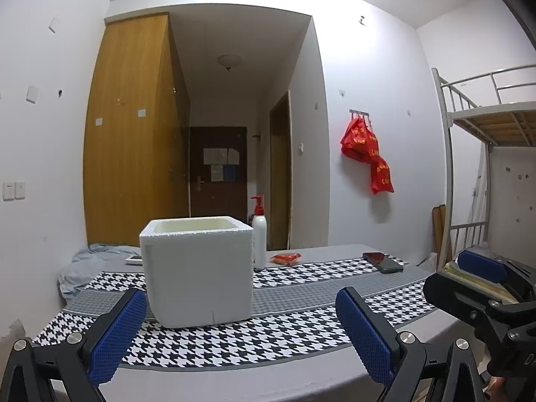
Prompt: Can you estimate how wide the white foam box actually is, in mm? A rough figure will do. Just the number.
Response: 167

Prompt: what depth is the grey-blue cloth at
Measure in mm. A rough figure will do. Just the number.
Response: 1235

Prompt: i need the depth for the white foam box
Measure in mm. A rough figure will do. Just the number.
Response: 326

